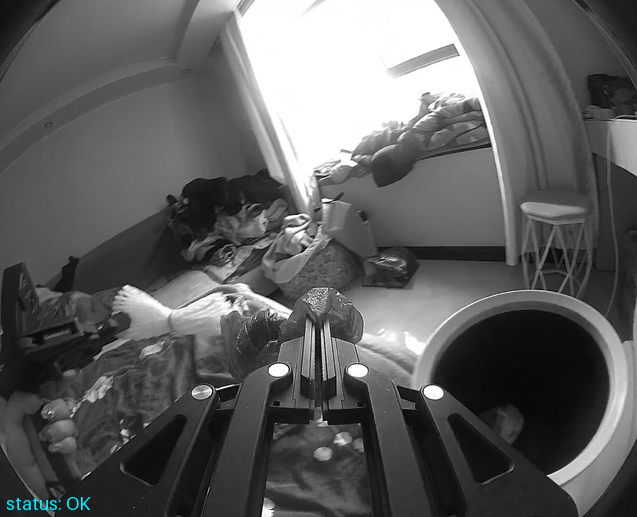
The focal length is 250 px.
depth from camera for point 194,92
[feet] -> ~7.1ft
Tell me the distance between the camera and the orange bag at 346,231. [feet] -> ~5.0ft
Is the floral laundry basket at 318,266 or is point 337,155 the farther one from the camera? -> point 337,155
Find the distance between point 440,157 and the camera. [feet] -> ~3.6ft
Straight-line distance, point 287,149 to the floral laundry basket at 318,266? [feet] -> ~3.2ft
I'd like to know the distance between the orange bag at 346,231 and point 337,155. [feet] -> ~2.8ft
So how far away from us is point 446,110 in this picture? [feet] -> ~3.2ft
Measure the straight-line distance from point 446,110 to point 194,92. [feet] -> ~9.1ft
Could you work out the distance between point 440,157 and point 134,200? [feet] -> ~8.6ft
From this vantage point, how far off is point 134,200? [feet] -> ~6.2ft
